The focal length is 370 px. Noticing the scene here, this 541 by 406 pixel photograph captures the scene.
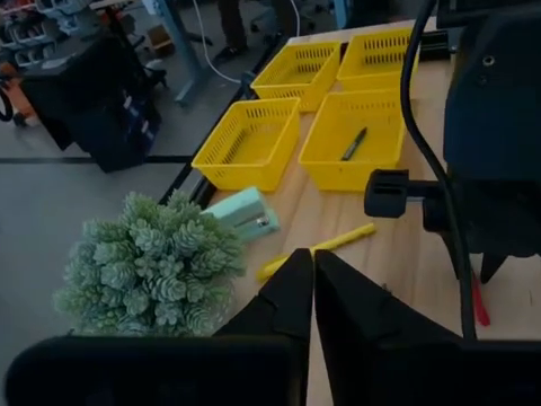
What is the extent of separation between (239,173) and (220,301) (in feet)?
0.666

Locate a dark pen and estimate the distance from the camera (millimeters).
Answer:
(354,143), 491 millimeters

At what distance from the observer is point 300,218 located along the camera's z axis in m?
0.434

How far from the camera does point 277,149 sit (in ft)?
1.508

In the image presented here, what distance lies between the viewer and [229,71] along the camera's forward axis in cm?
286.8

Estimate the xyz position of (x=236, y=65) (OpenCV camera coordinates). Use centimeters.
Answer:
(-27.1, -108.9, 292.0)

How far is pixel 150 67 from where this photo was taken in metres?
3.049

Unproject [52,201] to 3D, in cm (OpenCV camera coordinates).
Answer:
(-133.0, -1.0, 226.8)

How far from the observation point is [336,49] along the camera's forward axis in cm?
61.7

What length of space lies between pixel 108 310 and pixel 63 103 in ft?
6.614

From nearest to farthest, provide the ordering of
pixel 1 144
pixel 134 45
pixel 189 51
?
pixel 189 51, pixel 1 144, pixel 134 45

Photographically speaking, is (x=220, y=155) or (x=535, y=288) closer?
(x=535, y=288)

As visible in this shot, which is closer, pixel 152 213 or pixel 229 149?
pixel 152 213

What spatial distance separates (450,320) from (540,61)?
8.82 inches

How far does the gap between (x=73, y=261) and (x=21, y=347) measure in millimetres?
1589

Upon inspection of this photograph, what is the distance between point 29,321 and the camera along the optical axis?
1600mm

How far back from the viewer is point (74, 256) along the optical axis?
0.950ft

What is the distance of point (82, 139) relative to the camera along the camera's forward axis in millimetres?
2122
